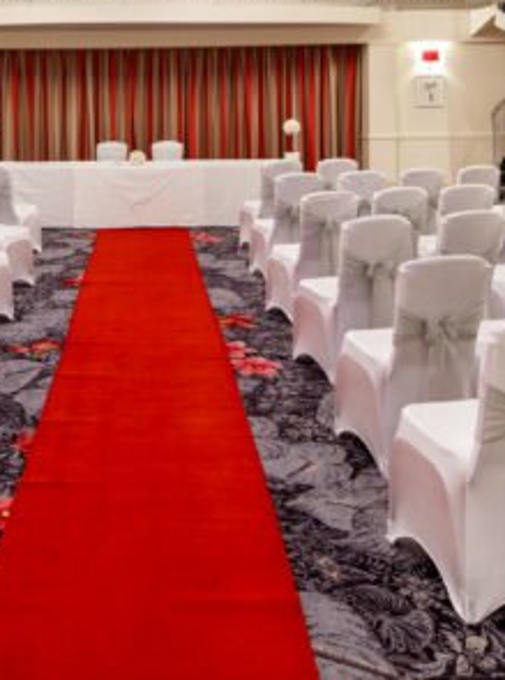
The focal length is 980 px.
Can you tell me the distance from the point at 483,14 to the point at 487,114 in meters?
1.58

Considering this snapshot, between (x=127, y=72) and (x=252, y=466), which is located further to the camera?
(x=127, y=72)

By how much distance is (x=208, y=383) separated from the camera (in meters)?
5.16

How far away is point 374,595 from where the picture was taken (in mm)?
3189

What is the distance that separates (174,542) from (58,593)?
0.48 m

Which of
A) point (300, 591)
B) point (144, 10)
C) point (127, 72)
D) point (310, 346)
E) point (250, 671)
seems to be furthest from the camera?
point (127, 72)

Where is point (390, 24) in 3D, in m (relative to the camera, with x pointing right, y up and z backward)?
(1.93, 4.37, -13.42)

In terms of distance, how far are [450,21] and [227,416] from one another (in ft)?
34.1

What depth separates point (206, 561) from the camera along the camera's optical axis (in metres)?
3.27

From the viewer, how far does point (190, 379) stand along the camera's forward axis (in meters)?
5.23

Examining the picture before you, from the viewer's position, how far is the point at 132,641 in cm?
277

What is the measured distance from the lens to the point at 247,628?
290cm

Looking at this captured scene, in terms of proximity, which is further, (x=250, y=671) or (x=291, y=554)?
(x=291, y=554)

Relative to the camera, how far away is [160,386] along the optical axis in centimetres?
509

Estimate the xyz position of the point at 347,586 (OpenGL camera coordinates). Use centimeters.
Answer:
(28, -74, -323)

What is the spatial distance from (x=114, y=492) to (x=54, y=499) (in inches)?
8.8

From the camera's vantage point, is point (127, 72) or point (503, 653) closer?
point (503, 653)

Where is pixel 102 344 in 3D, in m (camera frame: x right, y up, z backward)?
(-0.90, -0.02, -5.92)

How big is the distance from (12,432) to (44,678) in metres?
1.94

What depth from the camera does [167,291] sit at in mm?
7503

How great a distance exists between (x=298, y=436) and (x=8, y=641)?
1980 millimetres

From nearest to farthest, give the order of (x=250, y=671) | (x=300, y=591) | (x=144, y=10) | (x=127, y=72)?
(x=250, y=671) → (x=300, y=591) → (x=144, y=10) → (x=127, y=72)

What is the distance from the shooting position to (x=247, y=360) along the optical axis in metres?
5.66
